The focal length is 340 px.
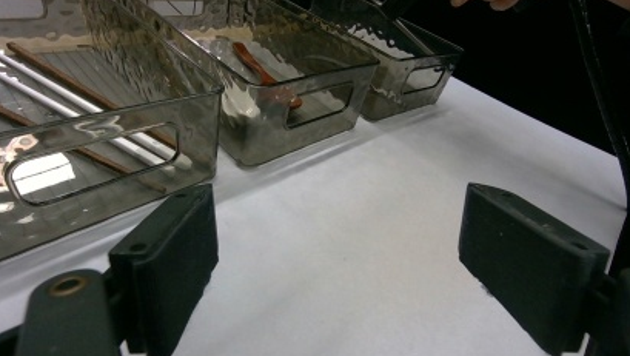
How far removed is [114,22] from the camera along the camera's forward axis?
1.002 ft

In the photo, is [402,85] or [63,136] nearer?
[63,136]

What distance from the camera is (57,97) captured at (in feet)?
0.943

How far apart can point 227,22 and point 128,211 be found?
0.344 meters

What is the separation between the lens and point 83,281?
0.062 metres

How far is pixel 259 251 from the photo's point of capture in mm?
218

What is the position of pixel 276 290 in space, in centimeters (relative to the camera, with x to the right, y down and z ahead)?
(-2.3, 6.7, 20.0)

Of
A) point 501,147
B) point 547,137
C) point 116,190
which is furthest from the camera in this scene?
point 547,137

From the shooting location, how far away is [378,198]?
28.7 centimetres

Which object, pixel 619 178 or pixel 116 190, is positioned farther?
pixel 619 178

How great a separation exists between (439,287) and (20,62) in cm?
42.0

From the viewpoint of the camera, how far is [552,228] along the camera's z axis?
73 mm

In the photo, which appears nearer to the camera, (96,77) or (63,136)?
(63,136)

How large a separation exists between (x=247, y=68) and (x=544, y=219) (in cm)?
39.0

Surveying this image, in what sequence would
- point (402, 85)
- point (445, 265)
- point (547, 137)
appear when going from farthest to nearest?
point (547, 137)
point (402, 85)
point (445, 265)

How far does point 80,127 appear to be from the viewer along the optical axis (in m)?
0.161

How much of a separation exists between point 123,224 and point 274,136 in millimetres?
125

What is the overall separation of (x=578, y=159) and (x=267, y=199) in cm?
42.8

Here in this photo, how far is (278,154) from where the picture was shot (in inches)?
11.45

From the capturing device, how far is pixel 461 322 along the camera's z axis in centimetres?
21.2

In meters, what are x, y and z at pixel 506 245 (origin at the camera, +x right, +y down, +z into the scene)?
(0.047, 0.017, 0.082)

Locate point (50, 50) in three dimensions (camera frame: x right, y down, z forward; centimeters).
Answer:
(-27.5, -13.2, 34.2)

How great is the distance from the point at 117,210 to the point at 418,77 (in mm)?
333
